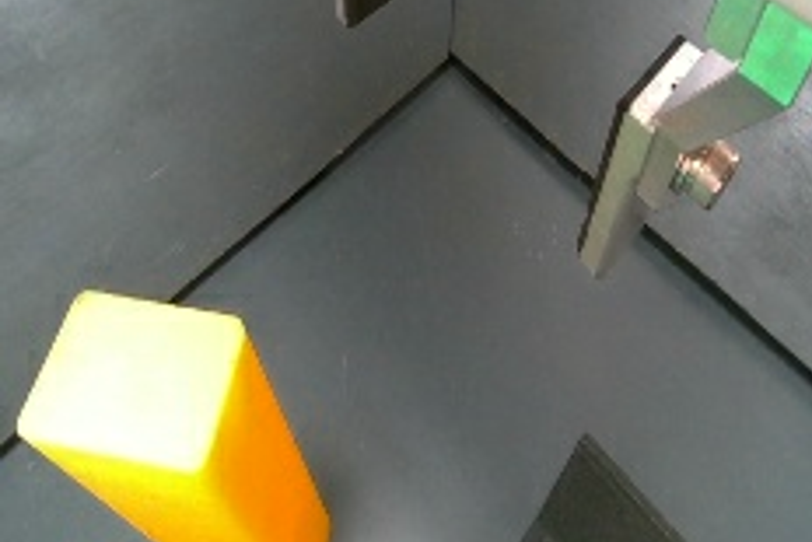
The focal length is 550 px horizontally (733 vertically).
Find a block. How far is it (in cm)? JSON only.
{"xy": [169, 417], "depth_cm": 13.5}
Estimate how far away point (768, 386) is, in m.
0.298
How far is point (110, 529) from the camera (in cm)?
26.4
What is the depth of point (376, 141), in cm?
38.0
